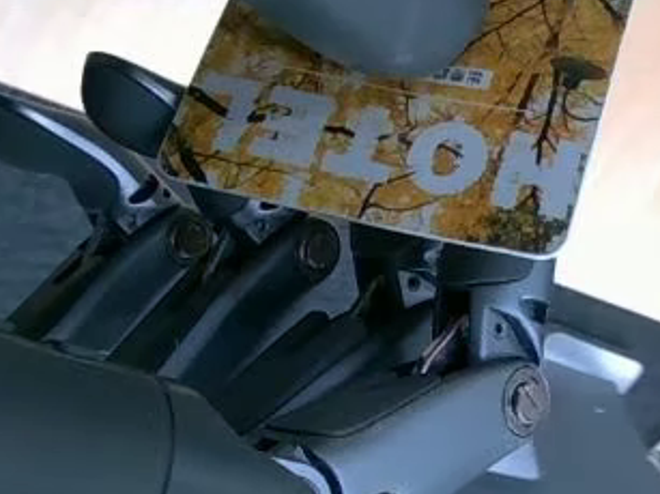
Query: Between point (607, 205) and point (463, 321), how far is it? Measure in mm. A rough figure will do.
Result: 252 mm.
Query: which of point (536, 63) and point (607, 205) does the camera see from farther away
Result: Point (607, 205).
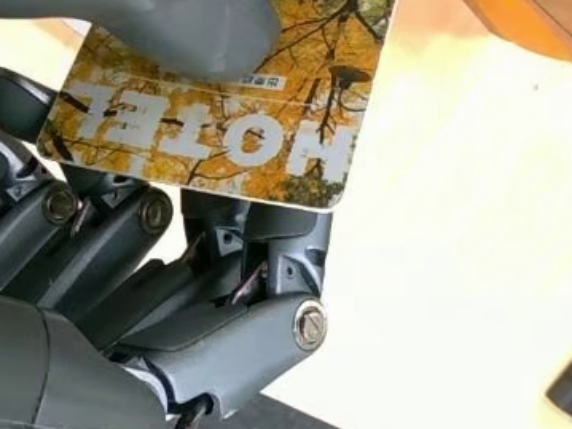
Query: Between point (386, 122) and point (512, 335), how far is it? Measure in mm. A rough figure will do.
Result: 176 mm.
